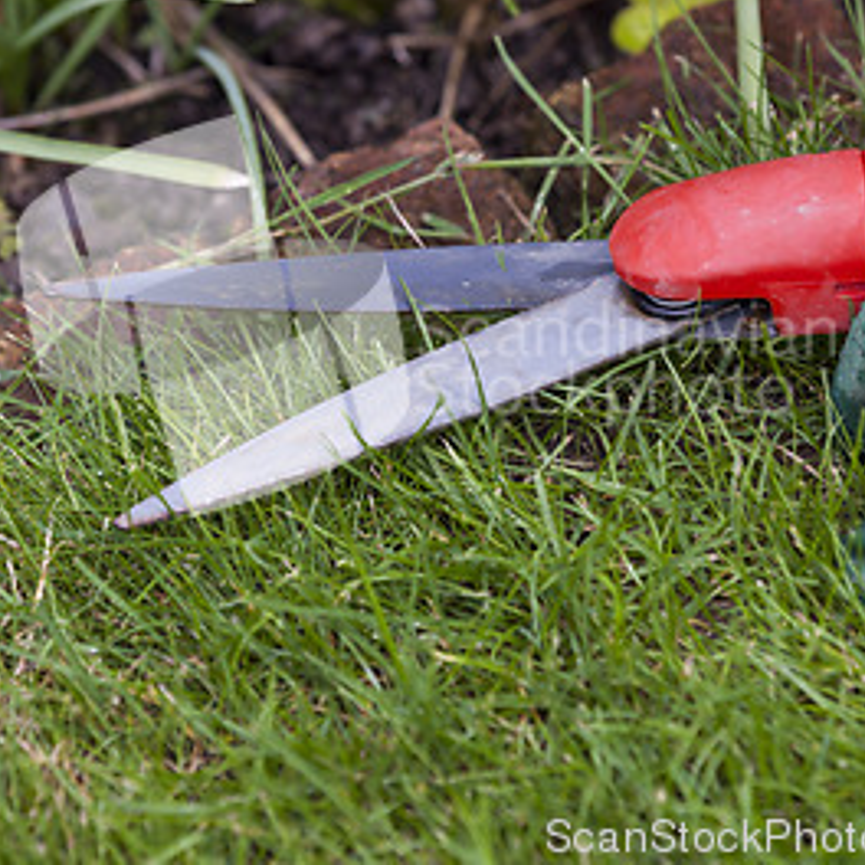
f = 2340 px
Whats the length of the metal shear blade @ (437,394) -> 14.9 centimeters
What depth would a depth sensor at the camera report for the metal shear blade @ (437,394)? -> 52.7 centimeters
